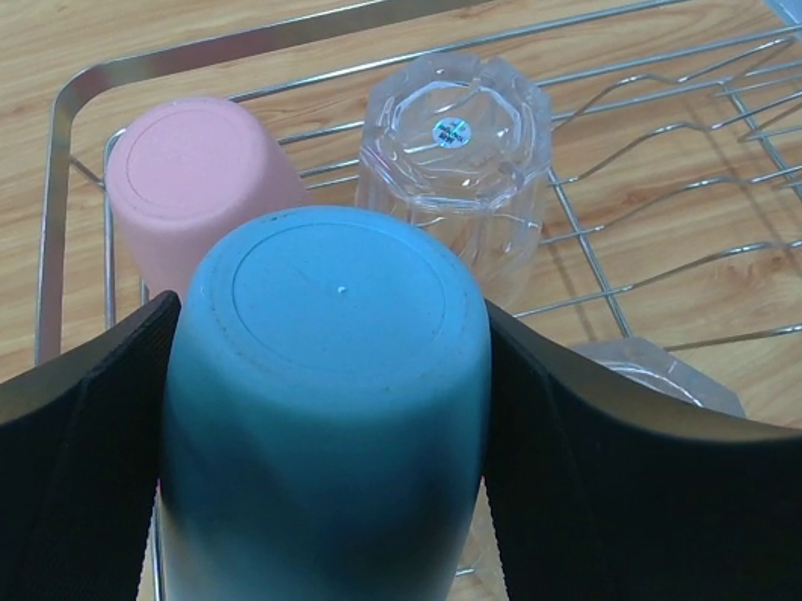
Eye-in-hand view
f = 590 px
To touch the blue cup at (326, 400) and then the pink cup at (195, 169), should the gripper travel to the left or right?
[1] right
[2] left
2
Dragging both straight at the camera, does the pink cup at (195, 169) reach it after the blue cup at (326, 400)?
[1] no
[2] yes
2
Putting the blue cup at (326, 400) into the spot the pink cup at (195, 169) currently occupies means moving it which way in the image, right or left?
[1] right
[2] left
2
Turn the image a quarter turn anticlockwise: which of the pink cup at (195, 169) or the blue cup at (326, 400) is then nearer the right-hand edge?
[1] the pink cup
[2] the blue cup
2
